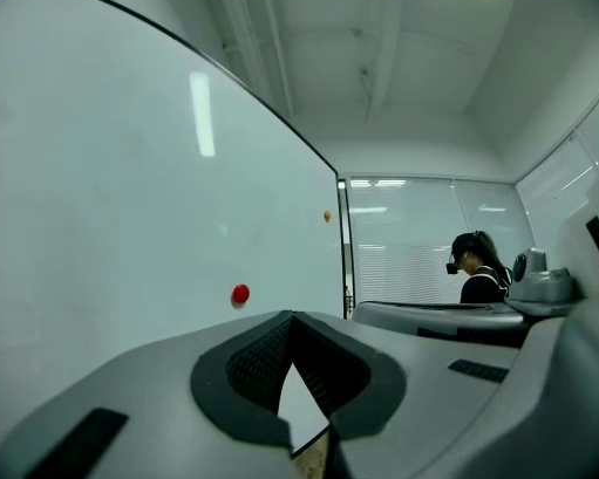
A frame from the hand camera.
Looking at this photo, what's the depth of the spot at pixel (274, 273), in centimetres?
34 centimetres
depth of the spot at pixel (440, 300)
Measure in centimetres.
142 centimetres
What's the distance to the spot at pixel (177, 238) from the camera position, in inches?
8 inches
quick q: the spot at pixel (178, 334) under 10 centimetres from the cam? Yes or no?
no
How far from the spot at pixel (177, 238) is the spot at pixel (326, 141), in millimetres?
2206 millimetres
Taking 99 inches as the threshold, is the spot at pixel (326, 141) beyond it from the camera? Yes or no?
no
